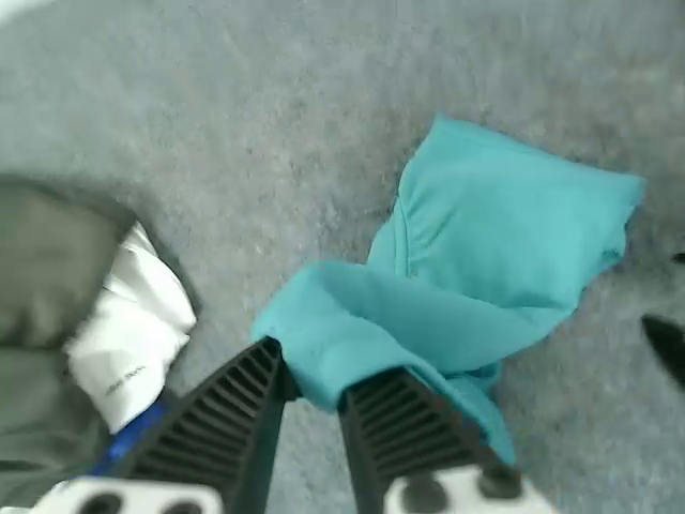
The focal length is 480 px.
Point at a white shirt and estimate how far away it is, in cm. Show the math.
Position in the image: (128, 333)
Opposite edges: (93, 310), (175, 356)
Span in pixels = sqrt((175 - 93)^2 + (356 - 310)^2) = 94 px
Real span ≈ 5.5 cm
Depth = focal length * real span / span in pixels = 480 * 5.5 / 94 = 28.1 cm
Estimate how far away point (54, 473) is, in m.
0.240
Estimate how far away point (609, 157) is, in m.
0.293
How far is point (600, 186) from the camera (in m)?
0.261
